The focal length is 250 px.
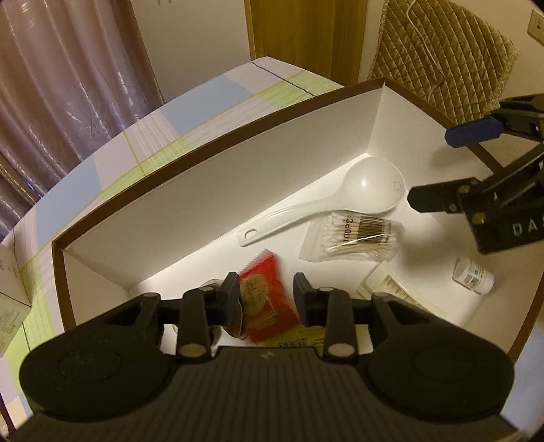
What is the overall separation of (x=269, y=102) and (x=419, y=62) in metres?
0.54

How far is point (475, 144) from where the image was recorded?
0.536ft

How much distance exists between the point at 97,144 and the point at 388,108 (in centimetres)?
134.4

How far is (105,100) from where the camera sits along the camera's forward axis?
95.1 centimetres

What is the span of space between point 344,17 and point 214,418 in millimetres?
847

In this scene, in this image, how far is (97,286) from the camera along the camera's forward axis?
17.4 cm

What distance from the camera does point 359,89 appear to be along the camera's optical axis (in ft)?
0.69

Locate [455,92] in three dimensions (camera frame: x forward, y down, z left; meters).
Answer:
(0.507, -0.353, -0.534)

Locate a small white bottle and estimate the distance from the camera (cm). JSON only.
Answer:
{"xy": [473, 275], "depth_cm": 18.9}

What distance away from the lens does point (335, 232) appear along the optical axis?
23.6 centimetres

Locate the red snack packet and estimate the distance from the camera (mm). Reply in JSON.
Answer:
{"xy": [265, 299], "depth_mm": 197}

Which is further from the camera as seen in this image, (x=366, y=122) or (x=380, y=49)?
(x=380, y=49)

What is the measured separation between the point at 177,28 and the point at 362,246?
2.657 feet

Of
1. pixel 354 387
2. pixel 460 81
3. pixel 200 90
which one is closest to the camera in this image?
pixel 354 387

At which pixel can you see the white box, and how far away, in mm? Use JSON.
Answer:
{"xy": [218, 190], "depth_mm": 207}

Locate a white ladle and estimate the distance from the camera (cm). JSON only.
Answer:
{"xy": [343, 204], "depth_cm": 24.8}

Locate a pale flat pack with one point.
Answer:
(388, 289)

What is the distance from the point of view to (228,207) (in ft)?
0.76

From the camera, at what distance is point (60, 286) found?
0.12 meters

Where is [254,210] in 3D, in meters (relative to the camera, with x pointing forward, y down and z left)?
(0.259, -0.007, 0.013)

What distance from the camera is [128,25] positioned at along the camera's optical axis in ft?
2.46

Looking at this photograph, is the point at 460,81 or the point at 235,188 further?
the point at 460,81
